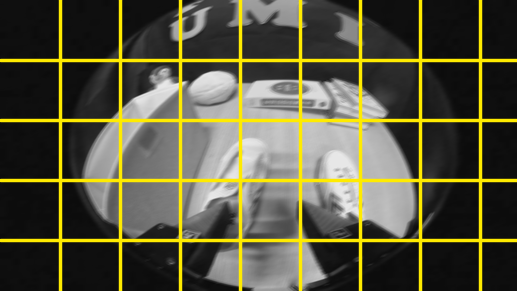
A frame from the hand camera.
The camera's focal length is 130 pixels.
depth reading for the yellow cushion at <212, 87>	343mm
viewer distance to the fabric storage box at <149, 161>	117mm
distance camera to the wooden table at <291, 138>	317mm
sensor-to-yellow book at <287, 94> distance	360mm
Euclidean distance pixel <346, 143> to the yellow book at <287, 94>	233mm
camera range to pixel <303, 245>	153mm
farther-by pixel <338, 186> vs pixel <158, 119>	54mm
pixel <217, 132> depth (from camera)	326mm
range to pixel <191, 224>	85mm
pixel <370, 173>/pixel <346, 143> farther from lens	pixel <346, 143>
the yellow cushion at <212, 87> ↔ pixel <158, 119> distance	281mm
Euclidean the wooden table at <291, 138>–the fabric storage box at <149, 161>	292mm
